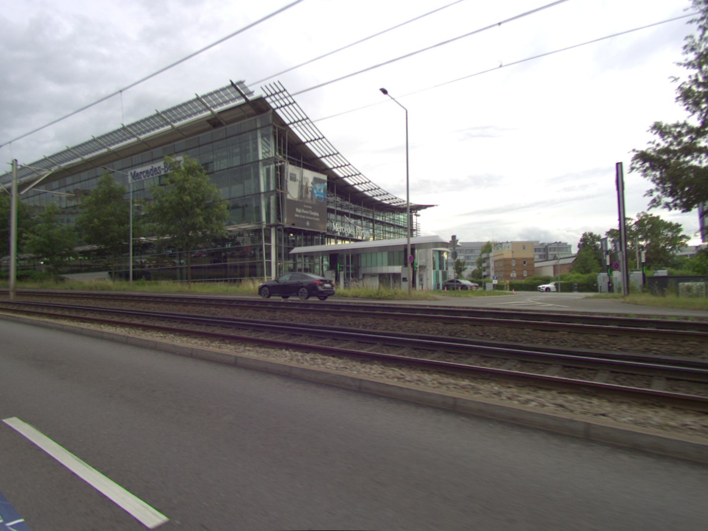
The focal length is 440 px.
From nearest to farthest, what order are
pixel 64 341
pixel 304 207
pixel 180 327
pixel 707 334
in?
1. pixel 707 334
2. pixel 64 341
3. pixel 180 327
4. pixel 304 207

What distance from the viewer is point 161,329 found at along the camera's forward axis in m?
11.1

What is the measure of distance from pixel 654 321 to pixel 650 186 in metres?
15.6

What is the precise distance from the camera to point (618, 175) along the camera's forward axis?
92.5 ft

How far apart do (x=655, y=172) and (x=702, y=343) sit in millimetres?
18118

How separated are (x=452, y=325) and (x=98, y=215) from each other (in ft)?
142

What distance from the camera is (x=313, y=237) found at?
5864 cm

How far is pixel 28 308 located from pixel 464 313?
60.9 feet

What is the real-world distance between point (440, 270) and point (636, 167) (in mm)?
47751

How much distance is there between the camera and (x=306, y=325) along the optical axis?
36.5ft

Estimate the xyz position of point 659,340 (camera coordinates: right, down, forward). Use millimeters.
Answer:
(5101, 1216, 7691)

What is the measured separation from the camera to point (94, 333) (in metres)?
9.64

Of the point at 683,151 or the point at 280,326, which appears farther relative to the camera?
the point at 683,151

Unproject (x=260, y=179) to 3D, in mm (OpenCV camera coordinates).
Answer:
(-10801, -9567, 50221)

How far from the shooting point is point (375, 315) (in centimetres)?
1138

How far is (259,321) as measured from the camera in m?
12.1

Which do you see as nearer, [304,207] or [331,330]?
[331,330]

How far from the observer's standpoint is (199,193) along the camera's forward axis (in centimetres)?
3872

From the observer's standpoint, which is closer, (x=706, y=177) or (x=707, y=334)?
(x=707, y=334)

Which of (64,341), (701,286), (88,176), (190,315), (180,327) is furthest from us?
(88,176)

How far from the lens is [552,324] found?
9.00m

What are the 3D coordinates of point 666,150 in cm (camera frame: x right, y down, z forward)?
(1297, -468, 1915)

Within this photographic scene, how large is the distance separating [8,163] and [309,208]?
34.8 metres
